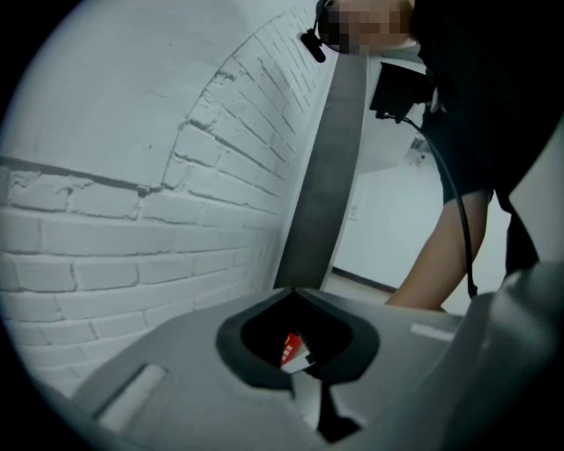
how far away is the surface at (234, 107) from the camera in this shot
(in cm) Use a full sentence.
Seen from the camera, the surface at (234, 107) lies at a depth of 22.0 cm.
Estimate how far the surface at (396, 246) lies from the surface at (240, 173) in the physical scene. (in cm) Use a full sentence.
The distance of the surface at (240, 173) from the surface at (396, 246) is about 295.0 cm.
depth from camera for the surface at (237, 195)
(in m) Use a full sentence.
The surface at (237, 195) appears at a camera distance of 0.314 m.
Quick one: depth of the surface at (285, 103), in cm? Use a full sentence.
The surface at (285, 103) is at a depth of 33.6 cm.
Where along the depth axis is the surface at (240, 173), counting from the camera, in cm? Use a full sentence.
The distance from the camera to the surface at (240, 173) is 30.1 cm.
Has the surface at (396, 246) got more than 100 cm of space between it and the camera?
Yes.
